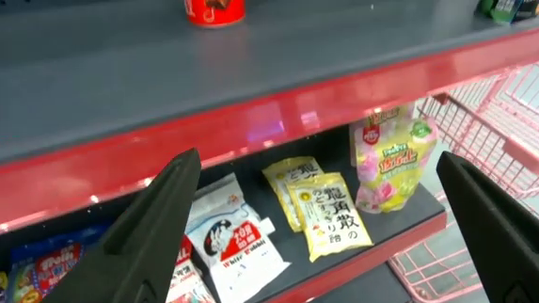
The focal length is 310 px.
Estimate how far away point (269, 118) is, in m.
0.252
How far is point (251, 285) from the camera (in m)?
0.554
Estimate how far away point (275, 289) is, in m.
0.563
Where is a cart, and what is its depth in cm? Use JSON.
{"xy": [535, 165], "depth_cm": 51.6}
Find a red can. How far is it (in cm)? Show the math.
Pixel: (211, 13)
Endpoints: (187, 13), (245, 13)
Size in the image = 245 - 187 = 58 px
Actual size ≈ 6.4 cm
Distance = focal length * actual size / size in the image = 310 * 6.4 / 58 = 34.2 cm
